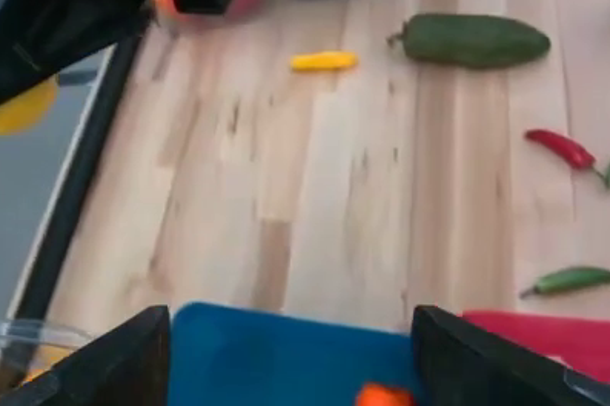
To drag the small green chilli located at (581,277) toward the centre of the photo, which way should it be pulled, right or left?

left

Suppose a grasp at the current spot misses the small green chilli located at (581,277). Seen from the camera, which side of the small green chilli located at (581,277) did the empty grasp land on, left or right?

left

